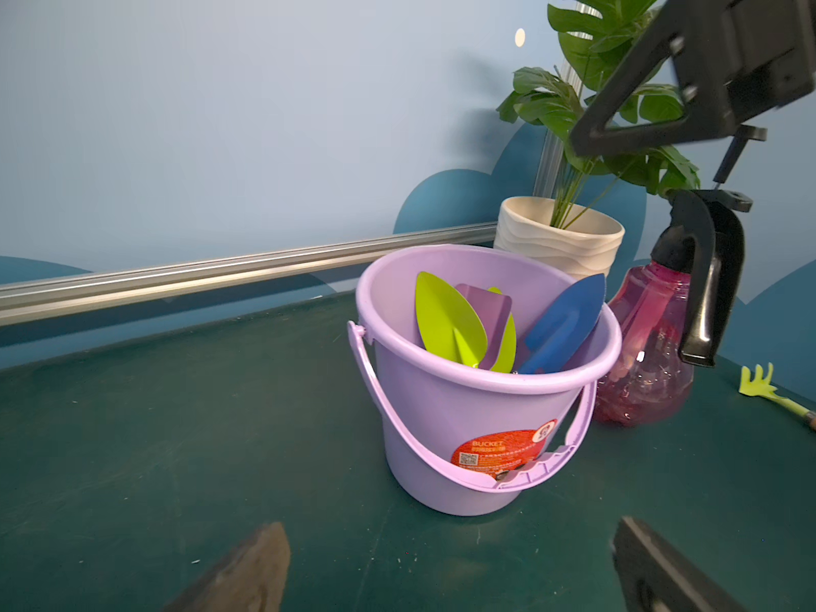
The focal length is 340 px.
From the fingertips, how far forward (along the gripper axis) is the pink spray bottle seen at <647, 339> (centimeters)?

26.2 cm along the approach axis.

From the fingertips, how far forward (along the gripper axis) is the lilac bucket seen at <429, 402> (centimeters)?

11.0 cm along the approach axis.

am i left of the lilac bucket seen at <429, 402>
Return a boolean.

false

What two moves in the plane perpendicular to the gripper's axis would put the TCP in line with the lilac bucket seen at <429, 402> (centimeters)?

It's 1.3 cm to the left and 4.5 cm down.

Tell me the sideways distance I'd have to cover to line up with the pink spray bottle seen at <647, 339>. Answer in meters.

Should be 0.212 m to the right.

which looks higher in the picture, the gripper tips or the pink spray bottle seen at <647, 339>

The pink spray bottle seen at <647, 339> is higher in the picture.

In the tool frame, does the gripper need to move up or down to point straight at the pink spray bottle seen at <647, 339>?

You'd move down.

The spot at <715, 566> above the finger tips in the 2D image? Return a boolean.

False.

